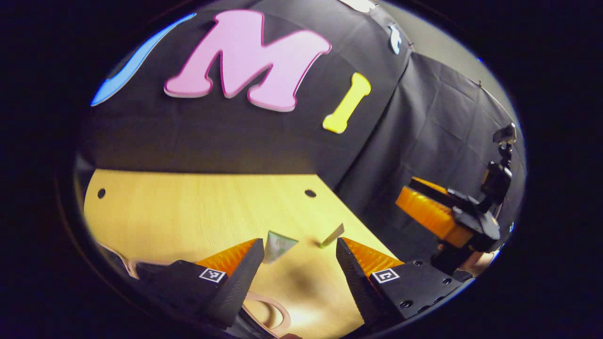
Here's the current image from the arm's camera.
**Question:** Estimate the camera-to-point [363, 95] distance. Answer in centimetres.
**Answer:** Roughly 42.0 centimetres.

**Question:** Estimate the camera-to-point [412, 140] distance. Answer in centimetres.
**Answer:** Roughly 51.1 centimetres.

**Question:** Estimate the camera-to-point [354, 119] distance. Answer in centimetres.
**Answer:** Roughly 47.9 centimetres.

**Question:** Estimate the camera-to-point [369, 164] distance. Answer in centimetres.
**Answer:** Roughly 59.6 centimetres.

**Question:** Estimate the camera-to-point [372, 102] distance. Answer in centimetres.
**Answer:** Roughly 44.8 centimetres.

